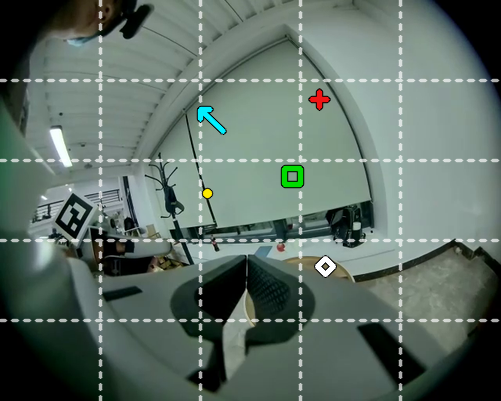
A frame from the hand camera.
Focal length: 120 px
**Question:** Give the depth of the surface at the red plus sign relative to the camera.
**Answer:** 0.744 m

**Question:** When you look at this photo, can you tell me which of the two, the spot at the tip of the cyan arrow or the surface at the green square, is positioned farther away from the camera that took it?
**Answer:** The spot at the tip of the cyan arrow

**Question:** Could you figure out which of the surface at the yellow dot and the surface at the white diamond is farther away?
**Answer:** The surface at the yellow dot

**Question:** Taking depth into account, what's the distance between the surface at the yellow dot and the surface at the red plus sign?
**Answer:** 1.587 m

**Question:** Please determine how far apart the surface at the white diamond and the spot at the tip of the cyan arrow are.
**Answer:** 2.182 m

